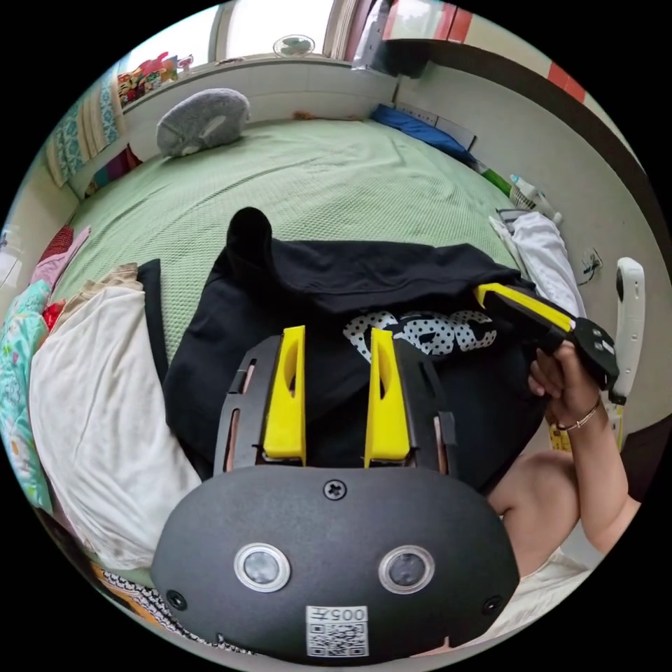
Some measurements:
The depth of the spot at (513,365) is 9.4 in.
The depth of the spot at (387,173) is 16.2 in.
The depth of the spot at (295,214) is 11.9 in.
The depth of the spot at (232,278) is 8.1 in.
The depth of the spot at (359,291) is 9.5 in.
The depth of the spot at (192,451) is 5.7 in.
